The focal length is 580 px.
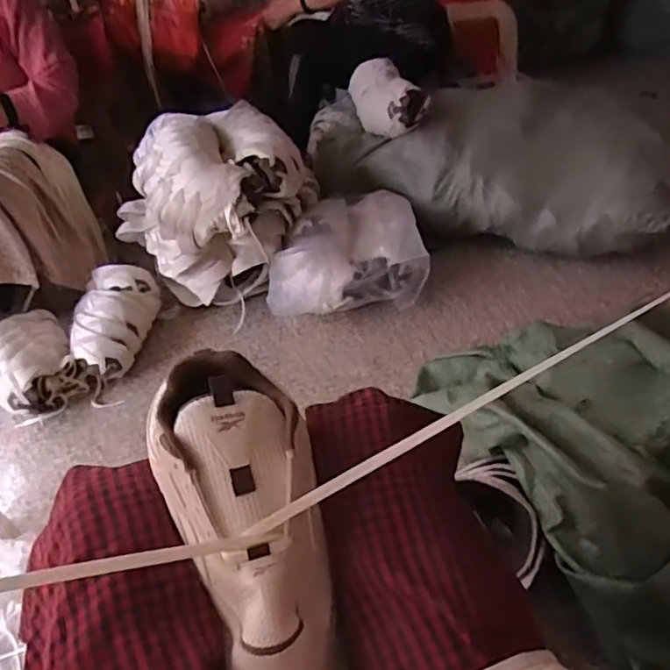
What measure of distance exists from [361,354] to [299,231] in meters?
0.331

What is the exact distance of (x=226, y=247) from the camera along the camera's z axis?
4.250 ft

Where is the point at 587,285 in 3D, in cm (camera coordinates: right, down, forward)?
(56.3, -11.1, 129.3)

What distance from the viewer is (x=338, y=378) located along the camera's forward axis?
1157 mm

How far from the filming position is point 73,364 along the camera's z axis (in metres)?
1.175

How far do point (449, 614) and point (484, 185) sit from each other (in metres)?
1.127

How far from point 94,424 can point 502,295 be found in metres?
0.905

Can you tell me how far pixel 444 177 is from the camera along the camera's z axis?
4.519 feet

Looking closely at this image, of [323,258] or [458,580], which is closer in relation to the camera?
[458,580]

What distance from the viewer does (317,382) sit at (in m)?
1.153

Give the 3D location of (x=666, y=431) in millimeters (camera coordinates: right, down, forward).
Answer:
(401, 117, 701)

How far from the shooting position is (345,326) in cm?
128.7

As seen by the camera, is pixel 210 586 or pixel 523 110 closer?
pixel 210 586

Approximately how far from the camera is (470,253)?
142.6cm

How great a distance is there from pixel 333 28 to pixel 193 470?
1.766 m

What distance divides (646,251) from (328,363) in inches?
30.25

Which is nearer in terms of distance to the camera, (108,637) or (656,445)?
(108,637)

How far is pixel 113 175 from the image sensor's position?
1.676 metres

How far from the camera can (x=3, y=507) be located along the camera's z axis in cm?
100.2

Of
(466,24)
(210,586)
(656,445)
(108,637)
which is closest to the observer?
(108,637)

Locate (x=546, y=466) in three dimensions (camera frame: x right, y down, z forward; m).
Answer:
(0.270, 0.167, 0.740)

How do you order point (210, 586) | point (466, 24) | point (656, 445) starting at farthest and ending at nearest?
1. point (466, 24)
2. point (656, 445)
3. point (210, 586)

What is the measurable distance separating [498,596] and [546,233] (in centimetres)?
106.5
